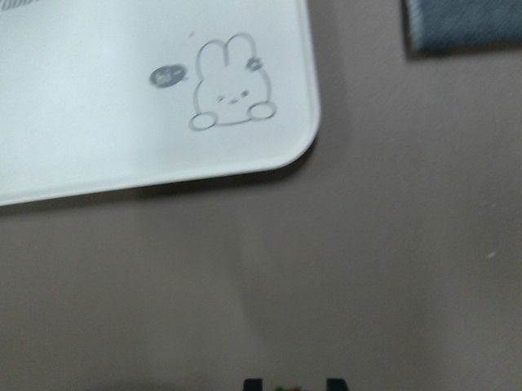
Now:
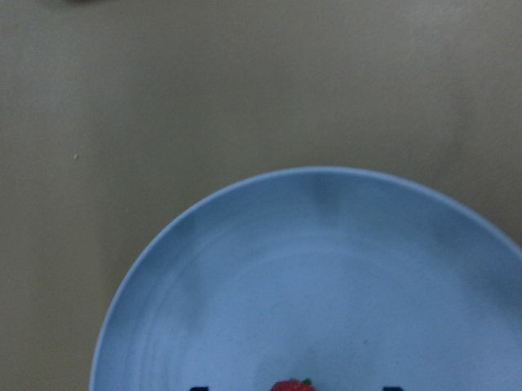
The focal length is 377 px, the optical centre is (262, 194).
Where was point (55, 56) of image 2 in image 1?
out of view
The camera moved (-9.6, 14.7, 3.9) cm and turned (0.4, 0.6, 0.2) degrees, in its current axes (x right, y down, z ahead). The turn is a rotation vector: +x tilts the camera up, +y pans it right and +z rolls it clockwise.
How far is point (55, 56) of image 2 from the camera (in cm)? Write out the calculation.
In image 1: out of view, so can't triangulate
Estimated depth: about 25.3 cm
